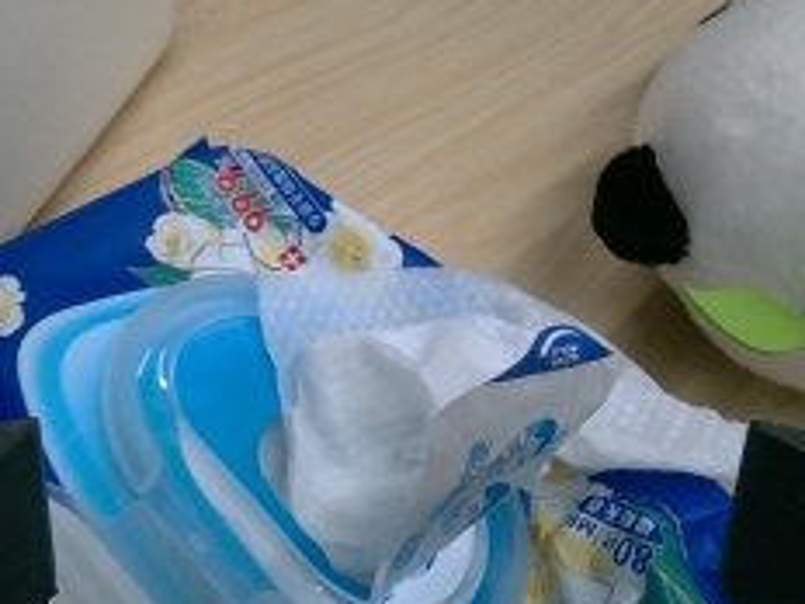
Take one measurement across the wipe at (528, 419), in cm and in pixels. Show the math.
Actual size ≈ 9.2 cm
Edges: (282, 440), (687, 406)
Size in the image = √((687 - 282)² + (440 - 406)²) = 406 px
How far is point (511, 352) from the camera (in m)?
0.173
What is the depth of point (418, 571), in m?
0.152
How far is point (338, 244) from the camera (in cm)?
18.9
